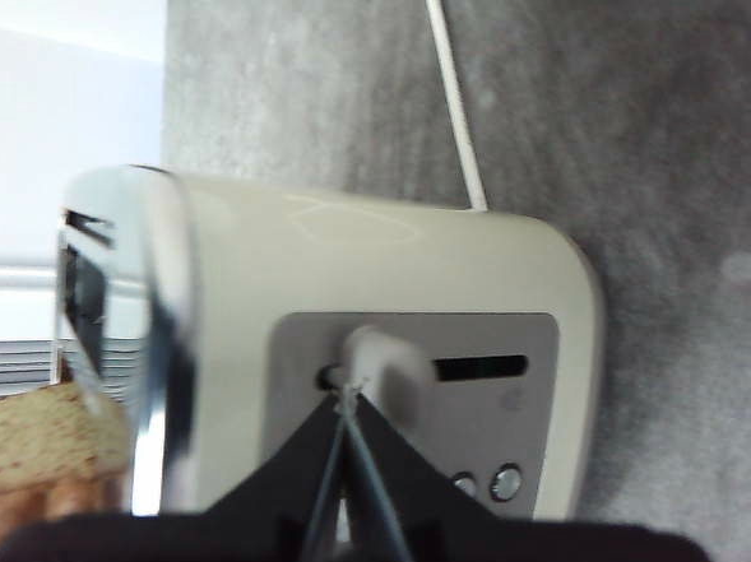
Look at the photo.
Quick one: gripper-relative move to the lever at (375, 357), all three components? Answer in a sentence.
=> In the end effector's own frame, reaching the lever at (375, 357) takes a move of 6 mm right, 1 mm up and 22 mm forward.
